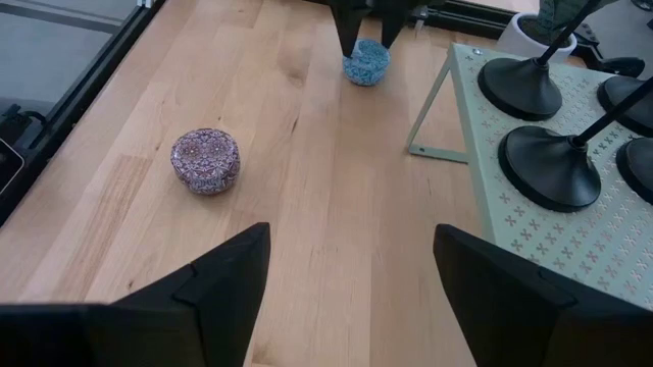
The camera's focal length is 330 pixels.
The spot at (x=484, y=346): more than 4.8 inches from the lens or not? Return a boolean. False
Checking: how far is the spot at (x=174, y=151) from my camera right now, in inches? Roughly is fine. 12 inches
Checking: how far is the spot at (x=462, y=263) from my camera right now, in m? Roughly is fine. 0.09 metres
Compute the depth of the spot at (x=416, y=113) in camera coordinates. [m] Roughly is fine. 0.44 metres
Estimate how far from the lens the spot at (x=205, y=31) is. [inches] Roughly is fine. 19 inches
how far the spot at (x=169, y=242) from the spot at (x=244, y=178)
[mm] 93 millimetres
